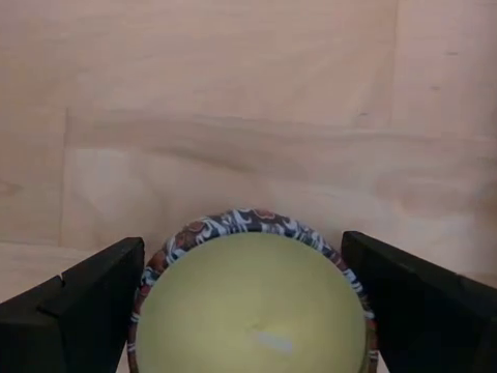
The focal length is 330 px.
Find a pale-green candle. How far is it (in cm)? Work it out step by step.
Position in the image: (252, 305)
Endpoints: (144, 303), (359, 303)
Apparent span = 359 - 144 = 215 px
Real span ≈ 5.2 cm
Distance from the camera = focal length × real span / apparent span = 330 × 5.2 / 215 = 8.0 cm
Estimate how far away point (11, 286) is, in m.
0.117
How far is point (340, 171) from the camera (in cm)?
11.6
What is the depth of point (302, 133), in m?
0.116
